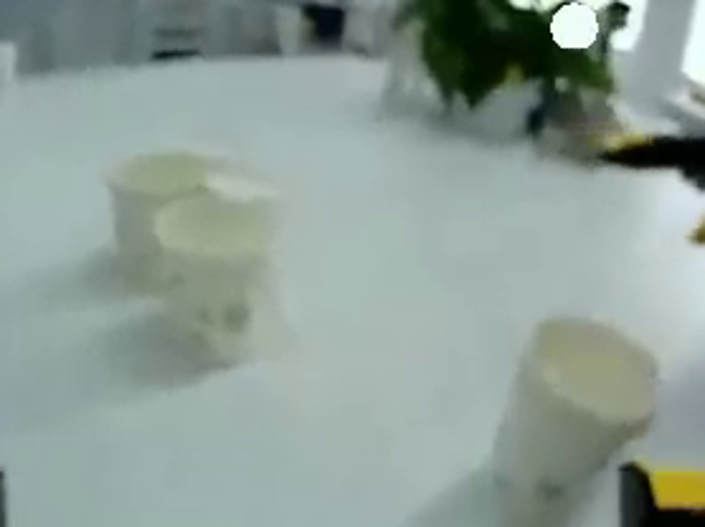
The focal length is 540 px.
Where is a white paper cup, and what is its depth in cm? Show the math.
Location: (211, 234)
Edge pixels: (205, 350), (217, 196)
Span in the image = √((217 - 205)² + (350 - 196)²) = 154 px
Actual span ≈ 9.5 cm
Distance = focal length · actual span / span in the image = 540 · 9.5 / 154 = 33.3 cm
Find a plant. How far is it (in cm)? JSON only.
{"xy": [488, 26], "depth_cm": 73.6}
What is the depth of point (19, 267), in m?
0.383
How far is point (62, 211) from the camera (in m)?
0.469
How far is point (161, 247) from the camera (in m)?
0.287
